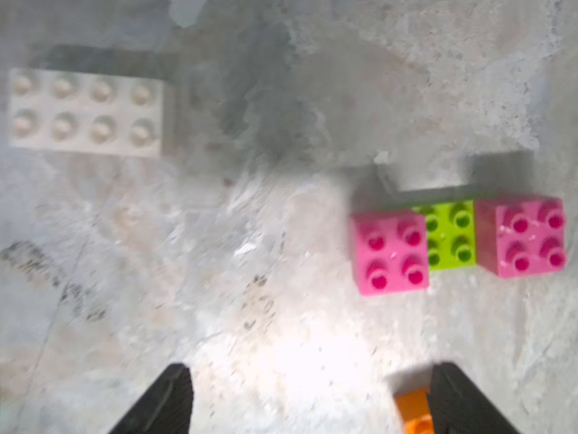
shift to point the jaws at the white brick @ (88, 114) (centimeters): 9.9 to the left and 4.3 up
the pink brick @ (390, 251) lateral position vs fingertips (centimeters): 3.7 to the right
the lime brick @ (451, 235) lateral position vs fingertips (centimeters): 7.4 to the right
